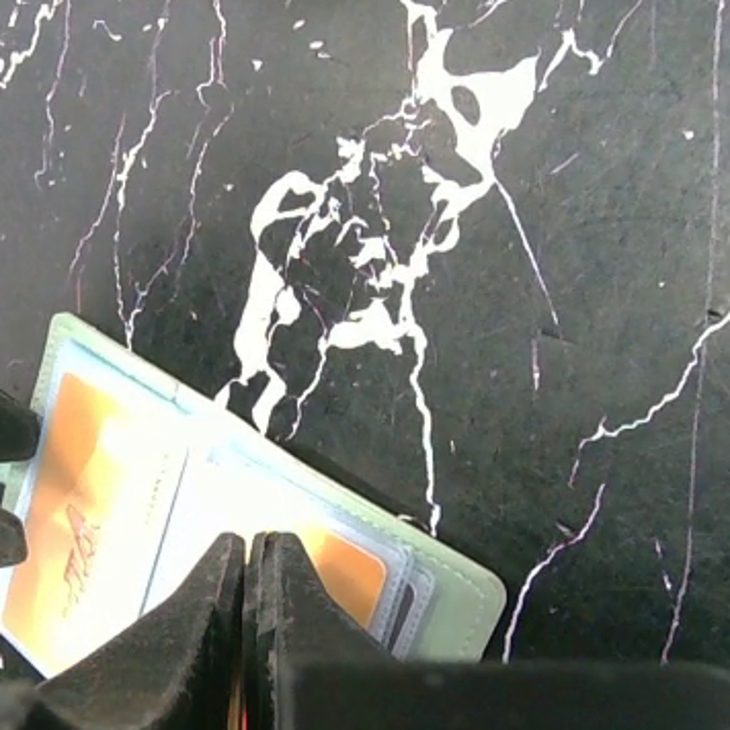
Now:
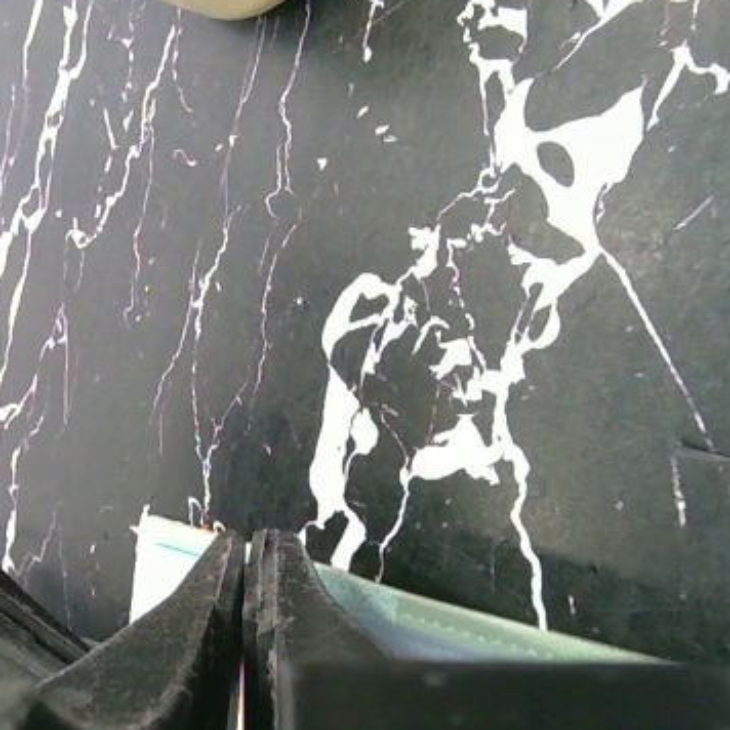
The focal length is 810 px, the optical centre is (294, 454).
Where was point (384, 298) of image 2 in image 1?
[311, 195]
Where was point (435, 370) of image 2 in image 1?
[354, 260]
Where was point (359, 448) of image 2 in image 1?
[283, 319]
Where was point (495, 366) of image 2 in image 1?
[404, 261]
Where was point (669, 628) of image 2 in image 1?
[520, 460]
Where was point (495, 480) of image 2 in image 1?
[399, 351]
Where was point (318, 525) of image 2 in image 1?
[242, 382]
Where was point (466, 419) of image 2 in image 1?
[378, 302]
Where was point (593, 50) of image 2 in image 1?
[503, 17]
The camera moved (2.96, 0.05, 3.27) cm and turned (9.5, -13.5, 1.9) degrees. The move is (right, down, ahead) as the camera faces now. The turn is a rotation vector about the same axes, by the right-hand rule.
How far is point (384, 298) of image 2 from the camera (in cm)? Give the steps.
Same point in image 1: (311, 195)
Lens distortion: small
With the camera's turn undone = (311, 195) rotated by (-9.5, 13.5, -1.9) degrees = (496, 328)
Parallax in x = 496 − 384 = 112 px
Pixels from centre = 496 − 294 = 202 px
Depth = (focal length × move right − pixels from centre × move ahead) ÷ parallax = (810 × 2.96 − 202 × 3.27) ÷ 112 = (2397.6 − 660.54) ÷ 112 = 1737.06 ÷ 112 = 15.5 cm
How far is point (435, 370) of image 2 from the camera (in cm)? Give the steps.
Same point in image 1: (354, 260)
Lens distortion: small
With the camera's turn undone = (354, 260) rotated by (-9.5, 13.5, -1.9) degrees = (545, 388)
Parallax in x = 545 − 435 = 110 px
Pixels from centre = 545 − 294 = 251 px
Depth = (focal length × move right − pixels from centre × move ahead) ÷ parallax = (810 × 2.96 − 251 × 3.27) ÷ 110 = (2397.6 − 820.77) ÷ 110 = 1576.83 ÷ 110 = 14.3 cm
